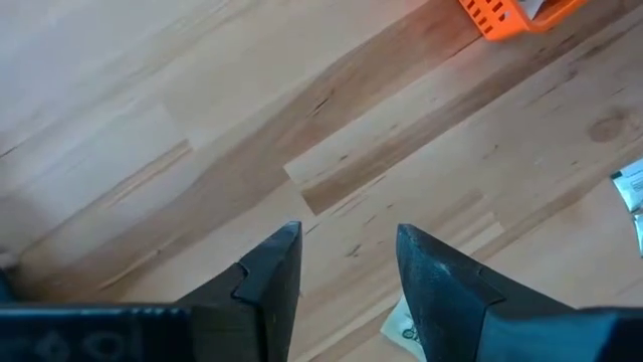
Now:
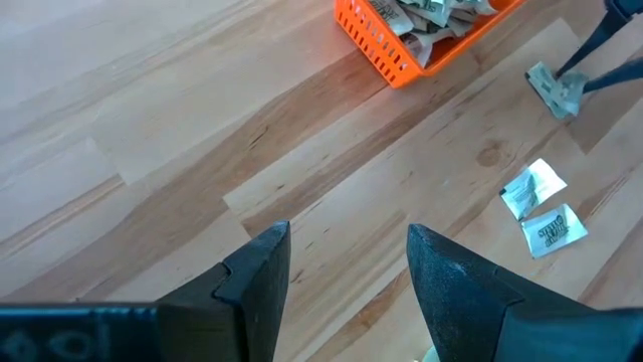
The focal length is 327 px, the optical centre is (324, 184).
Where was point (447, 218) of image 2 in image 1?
[534, 202]
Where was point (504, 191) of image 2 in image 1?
[619, 175]
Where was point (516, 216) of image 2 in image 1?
[630, 207]
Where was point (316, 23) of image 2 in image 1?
out of view
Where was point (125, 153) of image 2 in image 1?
[192, 118]
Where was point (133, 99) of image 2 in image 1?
[197, 60]
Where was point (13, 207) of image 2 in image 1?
[105, 167]
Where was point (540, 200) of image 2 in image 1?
out of view
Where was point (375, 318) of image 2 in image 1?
hidden
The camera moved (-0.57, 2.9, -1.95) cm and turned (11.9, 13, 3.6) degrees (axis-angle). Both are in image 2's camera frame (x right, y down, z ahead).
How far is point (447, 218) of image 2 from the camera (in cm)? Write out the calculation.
In image 1: (534, 202)
Lens distortion: small
Without the rotation = (534, 202) rotated by (-11.9, -13, -3.6) degrees = (448, 256)
Shift in y = 256 - 218 = 38 px
Pixels from centre = 256 - 184 = 72 px
Depth = (focal length * move down - pixels from centre * move ahead) / shift = (327 * 2.9 - 72 * (-1.95)) / 38 = (948.3 - (-140.4)) / 38 = 1088.7 / 38 = 28.7 cm
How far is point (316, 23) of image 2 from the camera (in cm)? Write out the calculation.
In image 1: out of view, so can't triangulate
Estimated depth: about 29.2 cm
